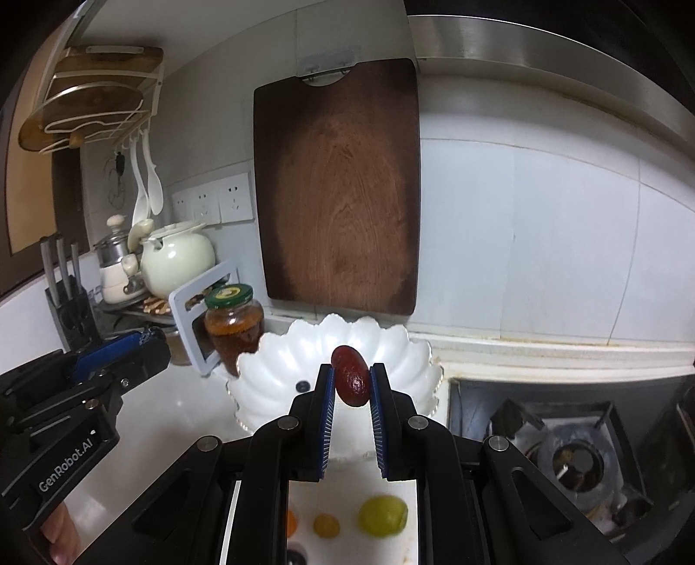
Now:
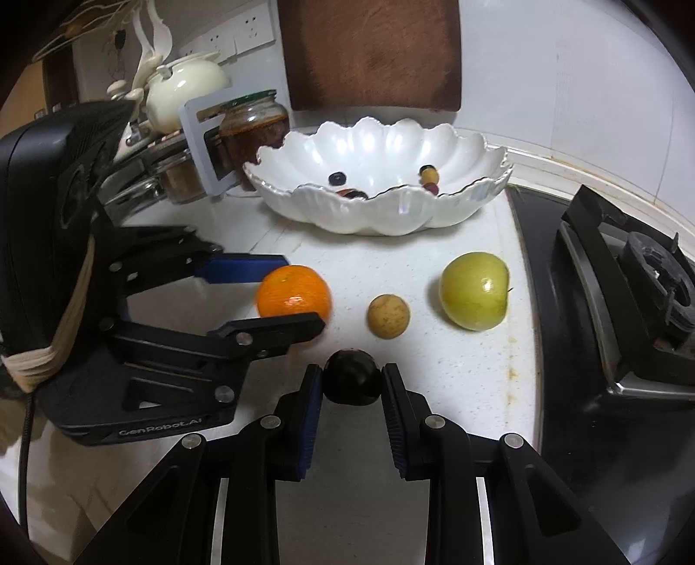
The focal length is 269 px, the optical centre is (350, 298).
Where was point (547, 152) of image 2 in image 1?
[497, 334]
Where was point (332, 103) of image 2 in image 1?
[303, 298]
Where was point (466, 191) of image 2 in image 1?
hidden
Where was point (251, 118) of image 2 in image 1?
[231, 321]
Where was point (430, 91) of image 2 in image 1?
[387, 297]
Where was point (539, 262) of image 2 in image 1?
hidden
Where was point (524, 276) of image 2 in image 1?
hidden
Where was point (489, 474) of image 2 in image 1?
on the gripper
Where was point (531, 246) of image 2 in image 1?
hidden
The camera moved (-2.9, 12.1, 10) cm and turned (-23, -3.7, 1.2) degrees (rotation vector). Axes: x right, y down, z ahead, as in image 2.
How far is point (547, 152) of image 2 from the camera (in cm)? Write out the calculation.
Match in image 1: (497, 334)
Lens distortion: too large to triangulate
Estimated depth: about 28.5 cm
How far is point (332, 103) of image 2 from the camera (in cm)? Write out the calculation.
Match in image 1: (303, 298)
Lens distortion: too large to triangulate
Estimated depth: about 33.3 cm
